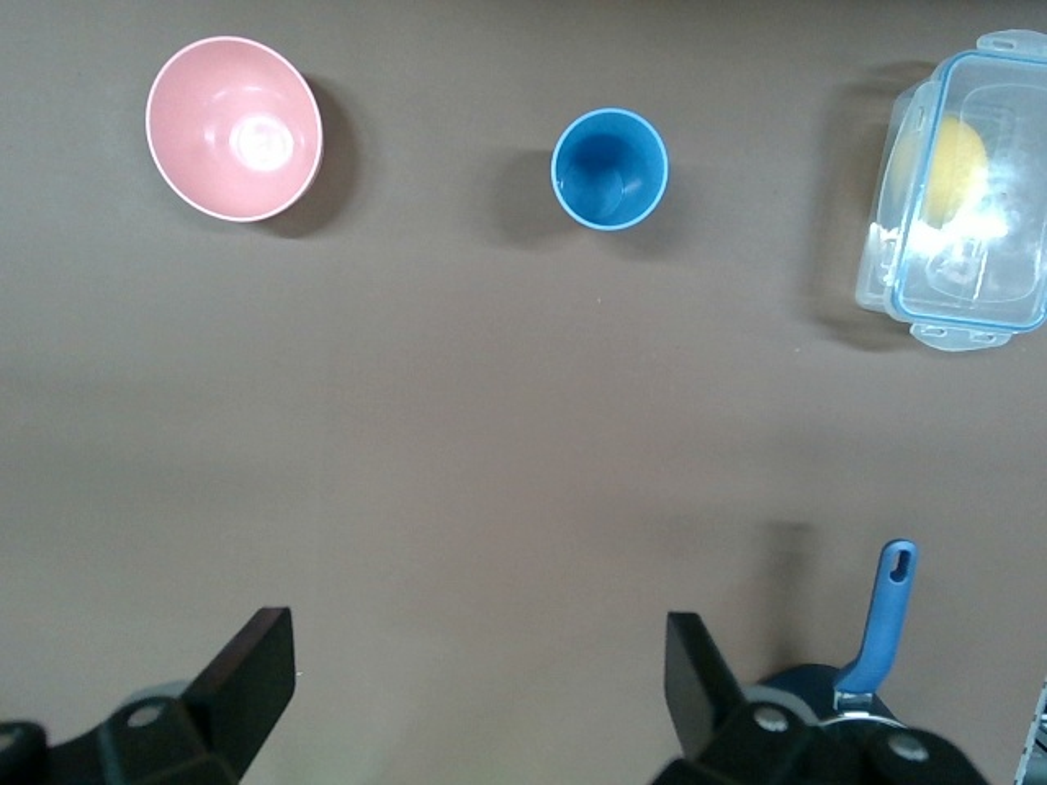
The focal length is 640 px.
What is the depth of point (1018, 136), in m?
0.491
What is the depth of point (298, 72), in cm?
52.9
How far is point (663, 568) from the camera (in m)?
0.619
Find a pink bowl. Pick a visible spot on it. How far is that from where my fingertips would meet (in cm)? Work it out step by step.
Where the fingertips would meet: at (485, 625), depth ~ 16.4 cm
Pink bowl: at (234, 131), depth ~ 52.7 cm
Forward = object depth - fingertip depth = 52.7 - 16.4 = 36.3 cm
Right of the fingertips ~ -23.5 cm
Down from the fingertips ~ -28.1 cm
Total distance = sqrt(forward**2 + right**2 + down**2) = sqrt(36.3**2 + (-23.5)**2 + (-28.1)**2) = 51.6 cm
